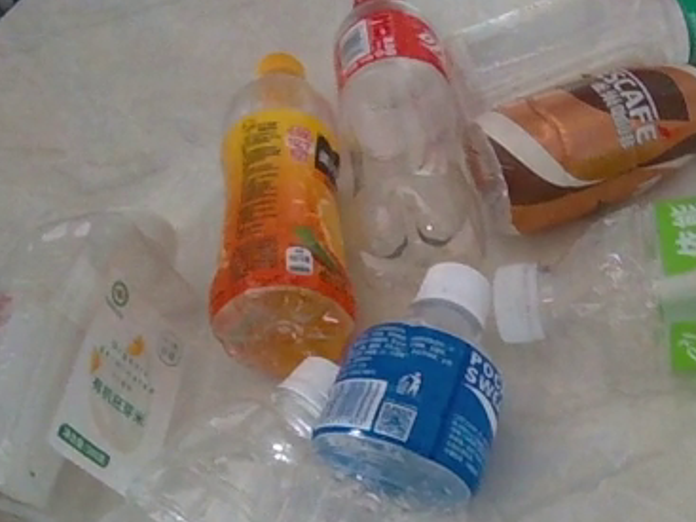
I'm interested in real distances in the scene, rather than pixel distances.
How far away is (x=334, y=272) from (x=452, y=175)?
0.069 meters

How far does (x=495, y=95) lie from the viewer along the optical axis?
363 mm

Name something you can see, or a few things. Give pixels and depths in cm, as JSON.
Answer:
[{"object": "brown-labelled bottle", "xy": [638, 130], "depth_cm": 31.6}, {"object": "blue-labelled bottle", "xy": [412, 407], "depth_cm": 25.0}, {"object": "pale label", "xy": [90, 388], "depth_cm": 30.9}, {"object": "red-labelled bottle", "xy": [393, 84], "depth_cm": 38.3}, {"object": "orange-labelled bottle", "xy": [281, 236], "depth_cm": 33.2}]

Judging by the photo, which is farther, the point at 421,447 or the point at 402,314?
the point at 402,314

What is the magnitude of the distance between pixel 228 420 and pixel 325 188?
0.132 meters

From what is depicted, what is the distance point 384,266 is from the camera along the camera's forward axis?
1.102 ft

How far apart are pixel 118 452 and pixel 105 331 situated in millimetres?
51

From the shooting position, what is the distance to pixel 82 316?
314 mm

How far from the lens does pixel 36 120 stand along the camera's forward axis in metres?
0.612

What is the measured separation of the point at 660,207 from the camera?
274 millimetres

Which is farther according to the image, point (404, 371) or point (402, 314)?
point (402, 314)

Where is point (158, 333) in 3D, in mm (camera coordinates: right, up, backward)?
(-87, -34, -355)

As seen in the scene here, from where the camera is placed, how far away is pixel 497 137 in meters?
0.319

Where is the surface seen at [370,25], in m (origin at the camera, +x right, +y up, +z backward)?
(0.013, 0.125, -0.414)

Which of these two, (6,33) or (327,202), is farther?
(6,33)

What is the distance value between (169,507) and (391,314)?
0.141 m

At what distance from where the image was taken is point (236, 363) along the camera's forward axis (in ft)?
1.232

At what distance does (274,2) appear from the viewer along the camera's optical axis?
606 millimetres
